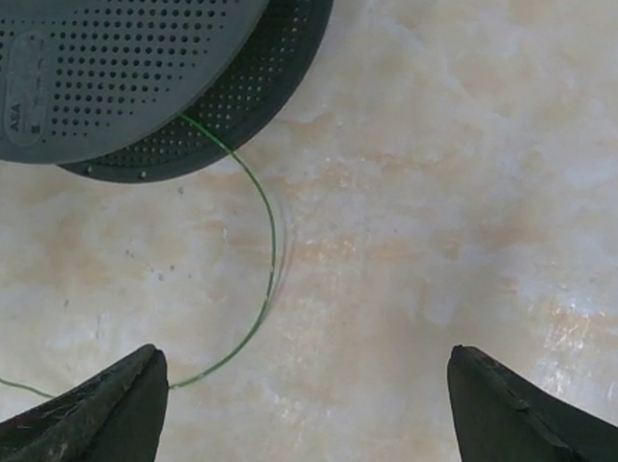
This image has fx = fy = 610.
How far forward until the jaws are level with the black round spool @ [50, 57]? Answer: 13.1 centimeters
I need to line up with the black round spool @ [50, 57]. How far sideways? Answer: Left 10.1 centimeters
